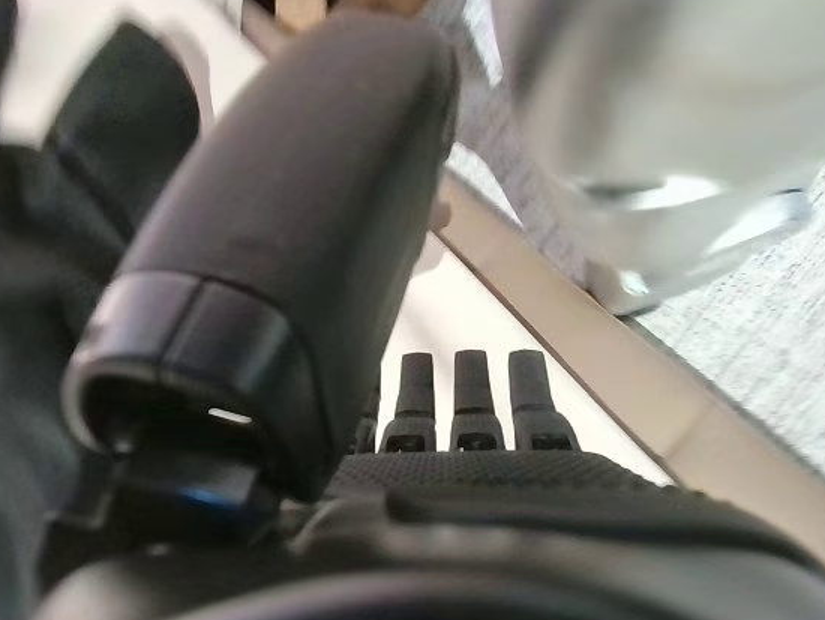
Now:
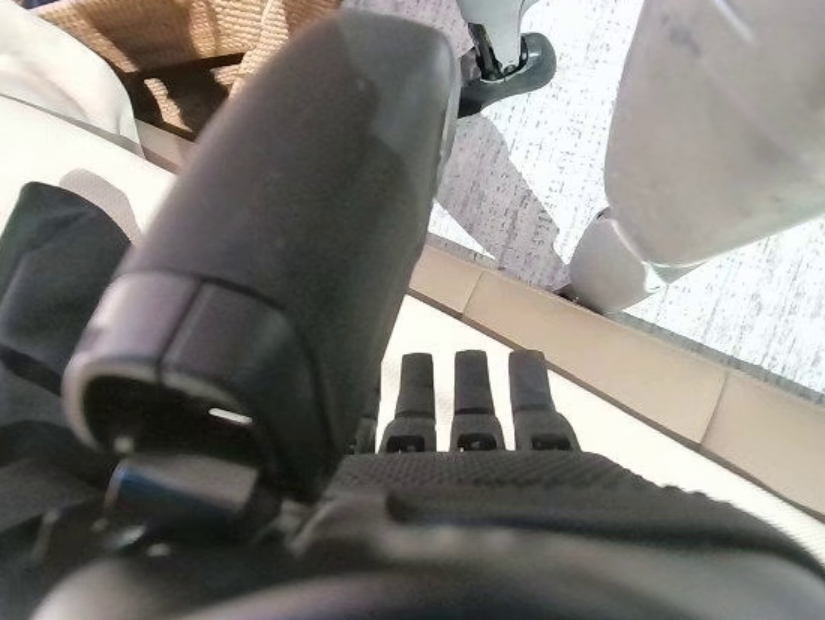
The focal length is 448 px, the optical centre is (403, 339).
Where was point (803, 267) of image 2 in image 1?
out of view
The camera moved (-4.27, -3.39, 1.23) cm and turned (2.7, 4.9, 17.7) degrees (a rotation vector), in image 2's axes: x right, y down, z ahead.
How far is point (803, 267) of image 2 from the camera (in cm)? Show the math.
Same point in image 1: out of view, so can't triangulate
Depth ≈ 50.9 cm
